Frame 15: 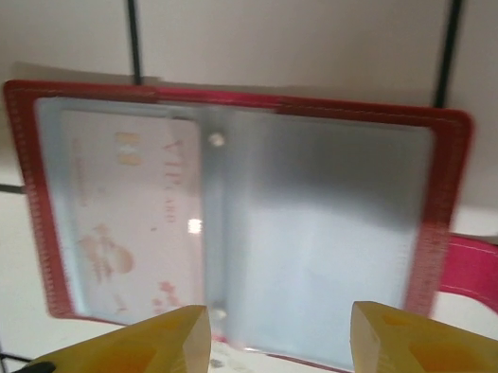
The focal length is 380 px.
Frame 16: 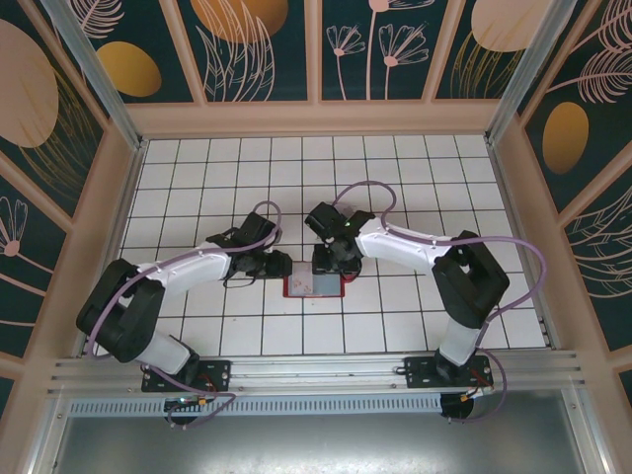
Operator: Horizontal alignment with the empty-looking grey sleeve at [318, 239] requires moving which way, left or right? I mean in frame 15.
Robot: right
